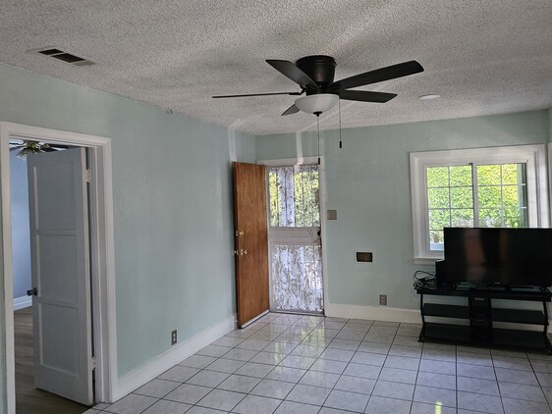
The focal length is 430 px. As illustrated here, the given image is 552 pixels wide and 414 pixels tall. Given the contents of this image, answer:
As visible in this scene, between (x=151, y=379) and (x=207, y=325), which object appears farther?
(x=207, y=325)

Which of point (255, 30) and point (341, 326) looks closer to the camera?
point (255, 30)

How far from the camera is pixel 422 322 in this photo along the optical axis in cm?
469

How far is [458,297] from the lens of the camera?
192 inches

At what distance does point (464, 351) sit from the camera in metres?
4.20

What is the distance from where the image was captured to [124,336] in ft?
11.5

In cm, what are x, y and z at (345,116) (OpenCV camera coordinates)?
(74, -97, 453)

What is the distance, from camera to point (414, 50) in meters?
2.55

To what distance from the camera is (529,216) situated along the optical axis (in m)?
4.61

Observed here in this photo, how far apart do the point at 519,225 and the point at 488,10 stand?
11.1 ft

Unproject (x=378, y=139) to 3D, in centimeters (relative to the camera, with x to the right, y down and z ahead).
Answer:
(125, -82, 518)

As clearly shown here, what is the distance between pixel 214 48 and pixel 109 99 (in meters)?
1.35

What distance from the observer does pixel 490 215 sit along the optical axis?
4797 mm

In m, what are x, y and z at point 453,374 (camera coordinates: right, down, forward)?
(1.52, 1.44, 3.68)

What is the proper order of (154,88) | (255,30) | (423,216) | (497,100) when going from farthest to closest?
(423,216), (497,100), (154,88), (255,30)

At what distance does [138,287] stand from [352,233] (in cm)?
273

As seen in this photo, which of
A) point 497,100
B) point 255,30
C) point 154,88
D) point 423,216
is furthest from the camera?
point 423,216

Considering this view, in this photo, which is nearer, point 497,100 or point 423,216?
point 497,100

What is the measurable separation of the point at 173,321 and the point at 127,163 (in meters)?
1.57

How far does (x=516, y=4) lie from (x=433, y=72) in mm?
1044

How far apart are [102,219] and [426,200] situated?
3558 millimetres

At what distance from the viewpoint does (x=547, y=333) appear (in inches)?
174

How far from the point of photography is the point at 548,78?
326 cm
